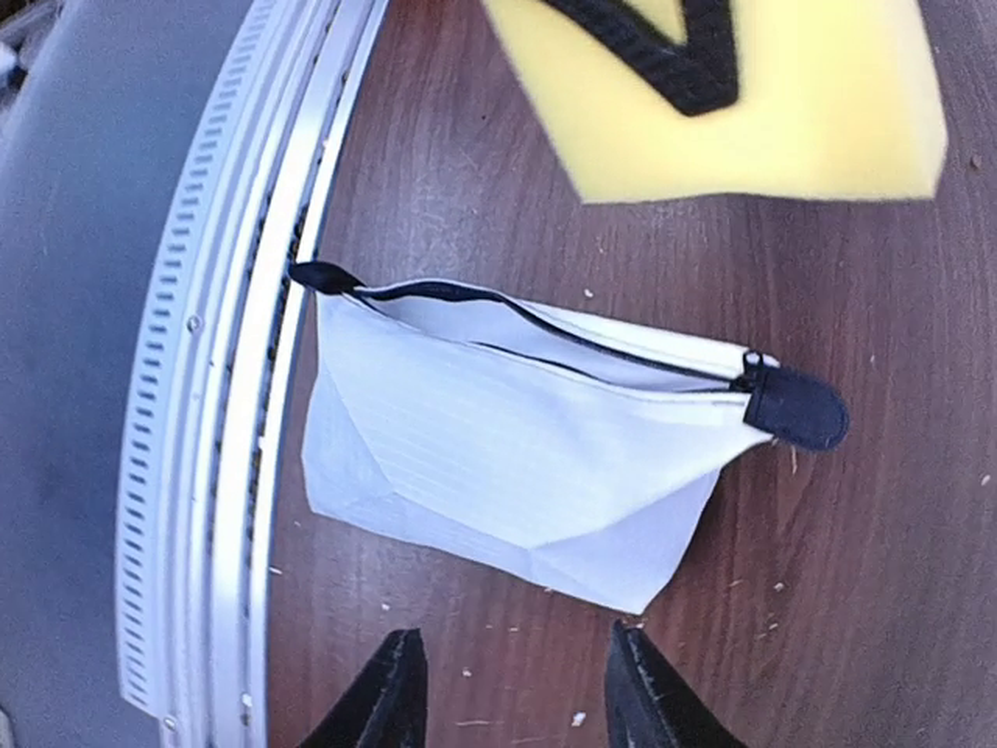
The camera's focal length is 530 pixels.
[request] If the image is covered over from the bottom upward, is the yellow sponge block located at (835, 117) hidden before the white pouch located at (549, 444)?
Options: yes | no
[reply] no
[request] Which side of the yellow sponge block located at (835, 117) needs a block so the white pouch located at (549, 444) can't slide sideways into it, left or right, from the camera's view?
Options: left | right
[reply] left
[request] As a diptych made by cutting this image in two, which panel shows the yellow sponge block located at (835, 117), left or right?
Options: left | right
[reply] right
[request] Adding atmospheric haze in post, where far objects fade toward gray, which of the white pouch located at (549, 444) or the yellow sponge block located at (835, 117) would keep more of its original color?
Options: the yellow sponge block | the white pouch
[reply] the yellow sponge block
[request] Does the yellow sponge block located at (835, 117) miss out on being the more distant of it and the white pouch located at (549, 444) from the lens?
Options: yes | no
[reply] yes
